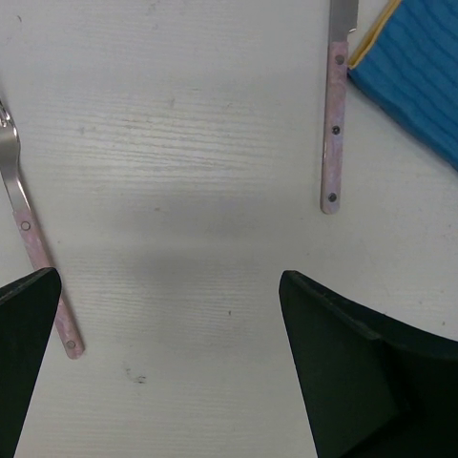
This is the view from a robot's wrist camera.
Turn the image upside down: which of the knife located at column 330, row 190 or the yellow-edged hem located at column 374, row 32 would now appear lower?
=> the yellow-edged hem
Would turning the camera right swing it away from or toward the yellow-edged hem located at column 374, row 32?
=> toward
